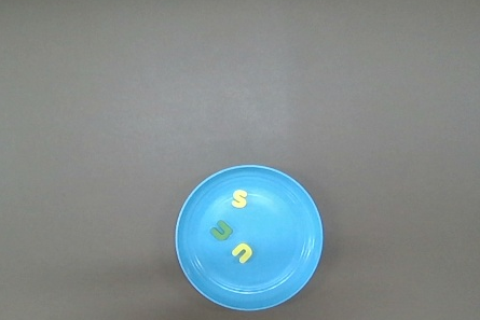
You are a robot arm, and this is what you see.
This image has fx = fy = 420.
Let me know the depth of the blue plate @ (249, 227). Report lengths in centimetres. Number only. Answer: 57.7
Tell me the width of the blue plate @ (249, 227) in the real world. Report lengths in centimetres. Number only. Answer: 19.6
